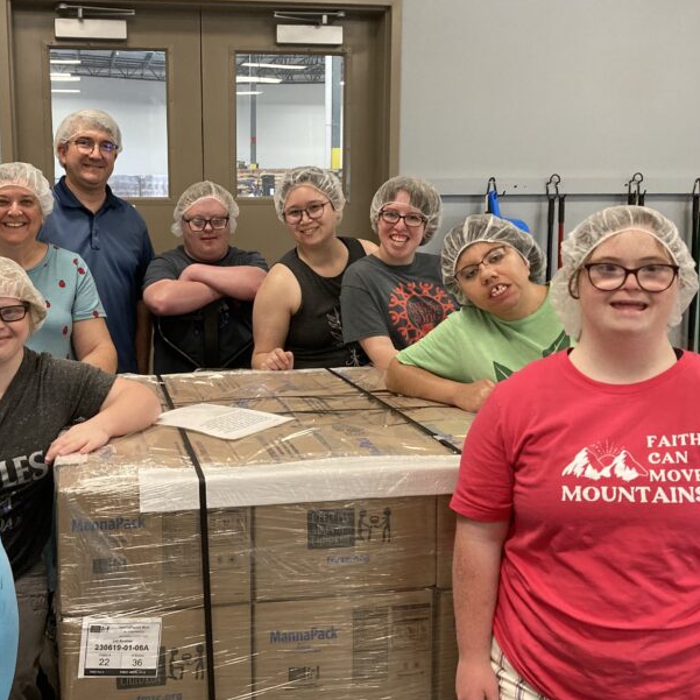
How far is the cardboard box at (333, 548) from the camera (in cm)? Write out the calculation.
Edge pixels: (253, 554), (437, 541)
Real span: about 33.7 cm
Span in pixels = sqrt((437 - 253)^2 + (554 - 541)^2) = 184 px
Focal length: about 780 px
Distance = focal length * real span / span in pixels = 780 * 33.7 / 184 = 142.9 cm
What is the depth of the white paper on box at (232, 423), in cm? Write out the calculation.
Edge pixels: (162, 412), (278, 426)
Real span: about 25.3 cm
Span in pixels = sqrt((278 - 162)^2 + (426 - 412)^2) = 117 px
Distance = focal length * real span / span in pixels = 780 * 25.3 / 117 = 168.7 cm
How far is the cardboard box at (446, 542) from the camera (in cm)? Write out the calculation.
Edge pixels: (446, 495), (445, 589)
Real span: about 17.6 cm
Span in pixels = sqrt((446 - 445)^2 + (589 - 495)^2) = 94 px
Distance = focal length * real span / span in pixels = 780 * 17.6 / 94 = 146.0 cm
